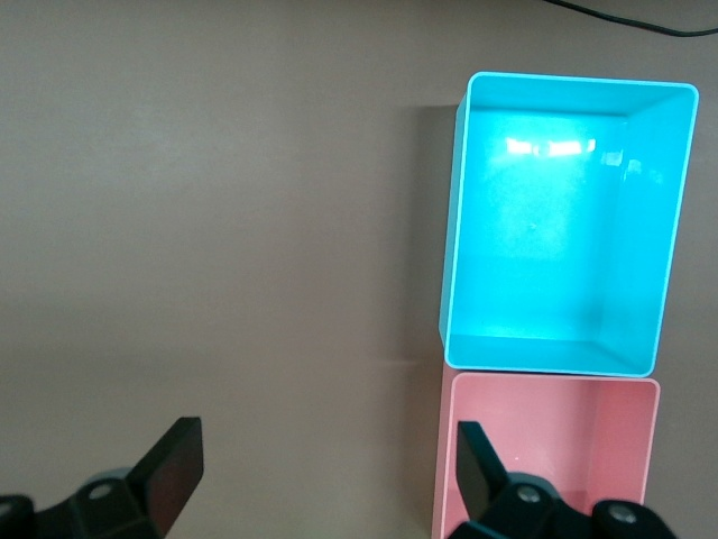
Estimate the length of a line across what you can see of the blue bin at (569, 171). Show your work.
Real size ≈ 32.4 cm
Opposite edges: (555, 372), (579, 77)
Size in pixels = √((579 - 555)² + (372 - 77)²) = 296 px
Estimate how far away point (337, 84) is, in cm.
54.3
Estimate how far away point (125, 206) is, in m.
0.568
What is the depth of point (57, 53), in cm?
54.0
